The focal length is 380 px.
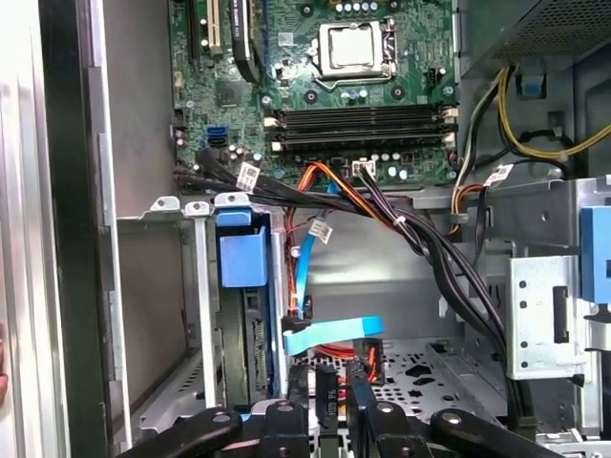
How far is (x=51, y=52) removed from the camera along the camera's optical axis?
0.172 metres

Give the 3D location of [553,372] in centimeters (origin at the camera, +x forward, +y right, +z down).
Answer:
(18.5, 12.3, 6.9)

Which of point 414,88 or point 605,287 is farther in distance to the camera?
point 414,88

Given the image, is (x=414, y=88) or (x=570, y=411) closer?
(x=570, y=411)

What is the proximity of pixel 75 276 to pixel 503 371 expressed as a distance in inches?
9.15

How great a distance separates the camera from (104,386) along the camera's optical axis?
0.179m

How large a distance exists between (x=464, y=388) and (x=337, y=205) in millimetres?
151

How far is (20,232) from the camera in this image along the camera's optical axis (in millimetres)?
355

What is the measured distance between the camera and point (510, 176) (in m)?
0.246

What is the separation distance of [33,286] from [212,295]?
264mm

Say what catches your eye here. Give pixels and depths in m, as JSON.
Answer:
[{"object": "disk", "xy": [242, 262], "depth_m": 0.192}]

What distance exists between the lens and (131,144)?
0.789 feet

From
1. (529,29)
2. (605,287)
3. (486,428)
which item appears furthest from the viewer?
(529,29)

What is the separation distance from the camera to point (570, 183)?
187 millimetres

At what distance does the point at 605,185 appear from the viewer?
0.181 meters

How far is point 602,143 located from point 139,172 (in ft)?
1.154

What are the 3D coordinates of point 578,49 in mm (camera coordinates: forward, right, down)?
(286, 209, -141)

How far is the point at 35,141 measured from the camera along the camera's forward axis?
352 mm
